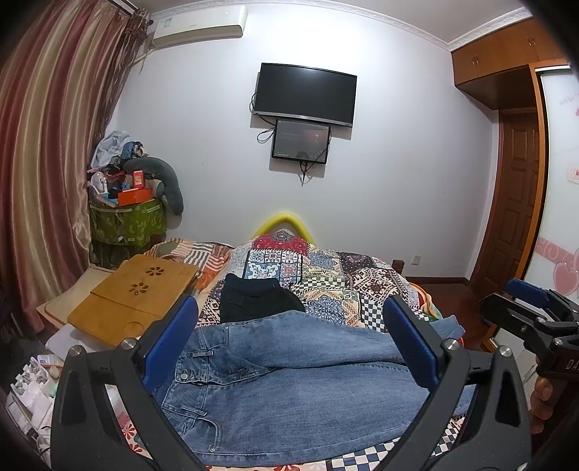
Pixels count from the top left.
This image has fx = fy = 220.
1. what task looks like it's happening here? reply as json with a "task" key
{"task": "handling or folding clothes on a bed"}
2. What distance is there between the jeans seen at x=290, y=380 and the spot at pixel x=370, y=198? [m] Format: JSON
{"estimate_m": 1.61}
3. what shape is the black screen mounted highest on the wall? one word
rectangular
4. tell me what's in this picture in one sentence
a bedroom with denim clothes spread over a patterned bed, two dark screens on a white wall, a curtain on the left, a wooden door on the right and black and blue gripper parts in front.
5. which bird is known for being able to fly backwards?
the hummingbird
